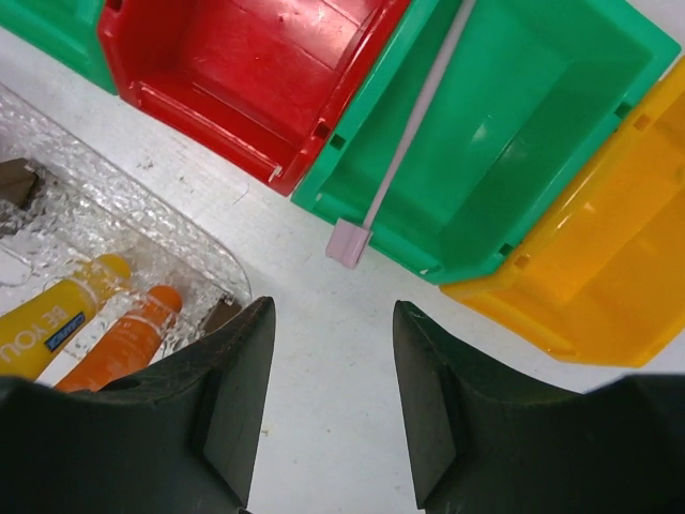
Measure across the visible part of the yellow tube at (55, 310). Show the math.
Real size: about 3.1 cm
Opposite edges: (39, 295), (78, 332)
Size in the image = sqrt((78 - 39)^2 + (332 - 295)^2) = 54 px
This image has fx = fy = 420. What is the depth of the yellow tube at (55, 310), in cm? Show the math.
Depth = focal length * real size / size in the image = 420 * 3.1 / 54 = 24.1 cm
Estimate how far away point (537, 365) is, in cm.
36.3
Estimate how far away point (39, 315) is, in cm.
23.8
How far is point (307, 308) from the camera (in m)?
0.35
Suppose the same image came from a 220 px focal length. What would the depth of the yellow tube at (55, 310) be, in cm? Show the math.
Depth = focal length * real size / size in the image = 220 * 3.1 / 54 = 12.6 cm
